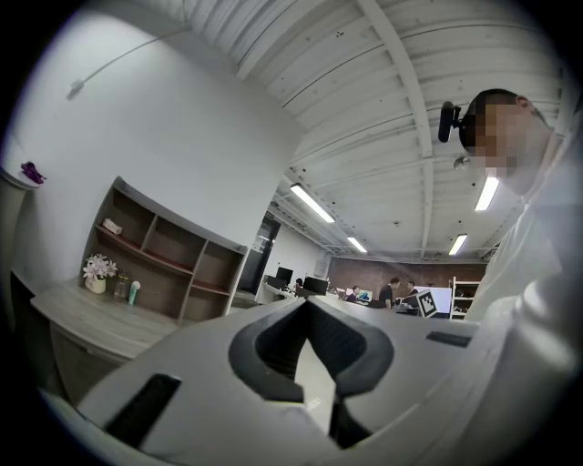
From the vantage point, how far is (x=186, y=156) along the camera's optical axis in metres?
0.68

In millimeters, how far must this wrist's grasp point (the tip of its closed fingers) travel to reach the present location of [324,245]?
5124

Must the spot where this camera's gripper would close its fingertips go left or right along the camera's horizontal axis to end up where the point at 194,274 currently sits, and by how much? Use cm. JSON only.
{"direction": "left", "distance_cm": 60.1}

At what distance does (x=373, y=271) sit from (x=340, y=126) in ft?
16.17

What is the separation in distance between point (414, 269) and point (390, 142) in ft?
14.91

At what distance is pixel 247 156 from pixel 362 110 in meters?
1.25

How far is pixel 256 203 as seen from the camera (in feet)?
3.51

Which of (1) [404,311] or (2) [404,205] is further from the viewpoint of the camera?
(2) [404,205]

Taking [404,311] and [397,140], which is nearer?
[404,311]

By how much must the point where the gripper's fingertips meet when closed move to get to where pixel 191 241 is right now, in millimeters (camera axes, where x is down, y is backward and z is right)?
(27, -604, -693)

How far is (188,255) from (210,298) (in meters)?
0.33

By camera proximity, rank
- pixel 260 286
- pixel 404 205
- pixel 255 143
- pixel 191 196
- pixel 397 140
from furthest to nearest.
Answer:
pixel 260 286 → pixel 404 205 → pixel 397 140 → pixel 255 143 → pixel 191 196

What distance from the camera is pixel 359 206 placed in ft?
8.97

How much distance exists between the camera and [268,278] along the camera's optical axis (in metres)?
3.72

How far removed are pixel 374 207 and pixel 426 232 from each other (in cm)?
137.8

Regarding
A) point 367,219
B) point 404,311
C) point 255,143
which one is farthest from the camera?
point 367,219

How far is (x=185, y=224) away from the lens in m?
0.69

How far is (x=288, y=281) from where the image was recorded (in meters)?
3.43

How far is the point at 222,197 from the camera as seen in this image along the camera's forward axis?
0.88 meters

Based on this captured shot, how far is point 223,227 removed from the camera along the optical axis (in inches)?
34.58

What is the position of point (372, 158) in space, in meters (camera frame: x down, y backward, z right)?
(-0.952, -1.643, 0.940)

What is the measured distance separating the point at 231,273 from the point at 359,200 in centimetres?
249.5

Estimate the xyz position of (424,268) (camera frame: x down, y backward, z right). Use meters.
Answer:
(1.360, -3.725, 4.150)

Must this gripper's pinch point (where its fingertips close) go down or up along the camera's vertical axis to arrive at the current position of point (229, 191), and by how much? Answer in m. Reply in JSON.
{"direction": "up", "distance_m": 0.323}

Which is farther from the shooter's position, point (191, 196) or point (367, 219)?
point (367, 219)

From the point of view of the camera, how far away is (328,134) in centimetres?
151.1

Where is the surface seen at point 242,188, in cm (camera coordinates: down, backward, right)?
(-30.7, -98.7, -46.2)
